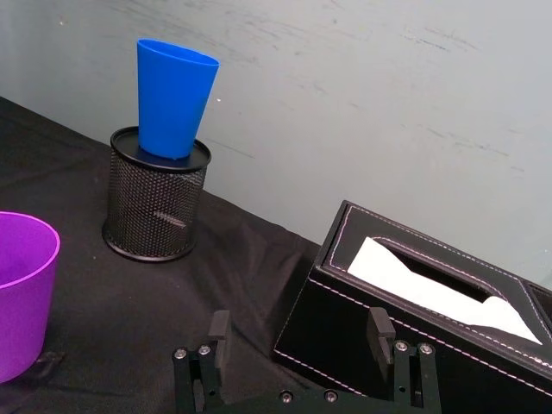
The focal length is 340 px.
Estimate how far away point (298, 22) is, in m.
0.591
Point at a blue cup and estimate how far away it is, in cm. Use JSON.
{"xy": [177, 75], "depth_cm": 24.1}
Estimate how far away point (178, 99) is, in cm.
25.2
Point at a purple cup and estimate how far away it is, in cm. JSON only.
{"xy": [29, 241], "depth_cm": 20.0}
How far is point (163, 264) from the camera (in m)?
0.312
